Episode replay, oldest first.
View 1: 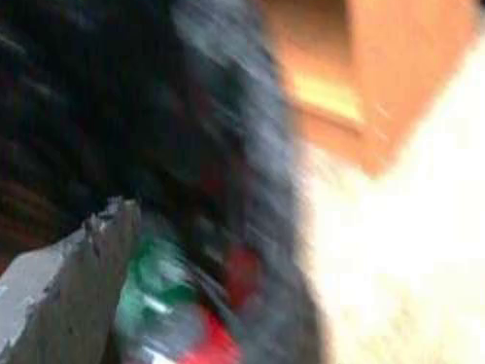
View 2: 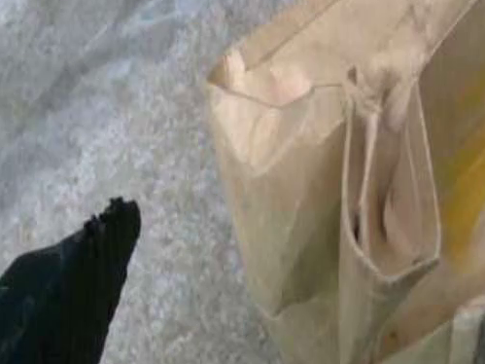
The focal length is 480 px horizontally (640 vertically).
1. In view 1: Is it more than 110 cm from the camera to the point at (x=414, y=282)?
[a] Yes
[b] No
[b] No
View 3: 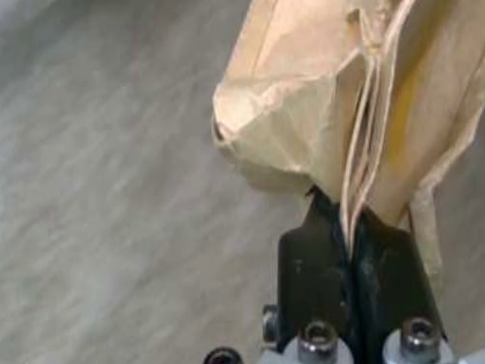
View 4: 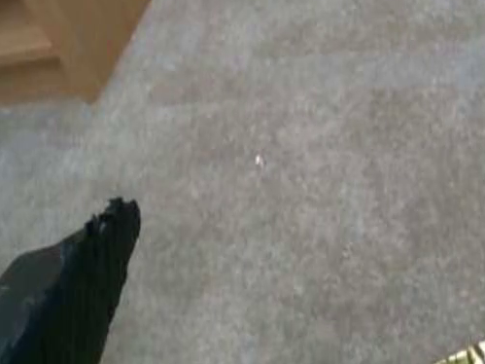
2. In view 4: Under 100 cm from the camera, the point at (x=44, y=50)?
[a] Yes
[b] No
[a] Yes
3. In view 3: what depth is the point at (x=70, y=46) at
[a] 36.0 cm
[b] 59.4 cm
[a] 36.0 cm
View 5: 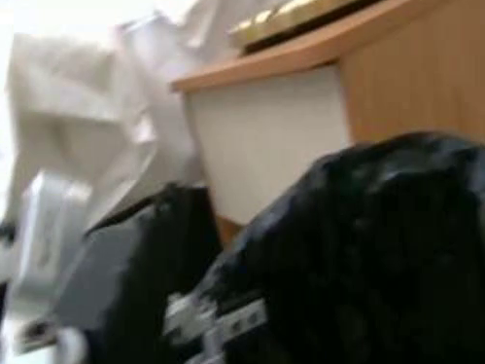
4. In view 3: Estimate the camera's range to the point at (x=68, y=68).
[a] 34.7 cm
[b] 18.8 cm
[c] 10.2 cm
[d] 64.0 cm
[a] 34.7 cm
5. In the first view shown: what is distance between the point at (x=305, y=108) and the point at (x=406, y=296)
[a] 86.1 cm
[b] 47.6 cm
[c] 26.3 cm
[c] 26.3 cm
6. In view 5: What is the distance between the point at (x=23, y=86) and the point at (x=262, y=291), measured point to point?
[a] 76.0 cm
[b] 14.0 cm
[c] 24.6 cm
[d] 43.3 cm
[d] 43.3 cm
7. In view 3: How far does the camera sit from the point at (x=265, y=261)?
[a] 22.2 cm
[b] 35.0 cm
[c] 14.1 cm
[a] 22.2 cm
